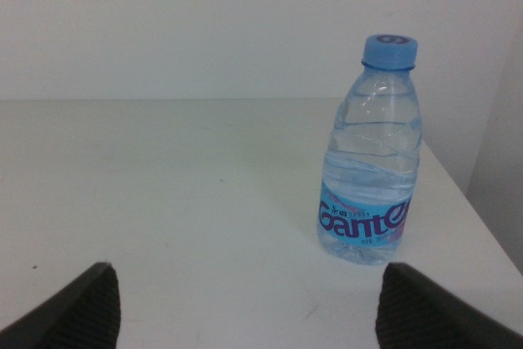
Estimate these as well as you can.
**Question:** Not the length, the width: how wide is the bottle seen at (373, 150)?
[1] 1 cm
[2] 6 cm
[3] 2 cm
[4] 3 cm
**Answer:** [2] 6 cm

**Question:** Edge to edge, how wide is the blue cap seen at (389, 52)? Measure in centimeters. A rough figure will do.
**Answer:** 3 cm.

**Question:** What's the span of the bottle seen at (373, 150) along its longest direction?
[1] 17 cm
[2] 8 cm
**Answer:** [1] 17 cm

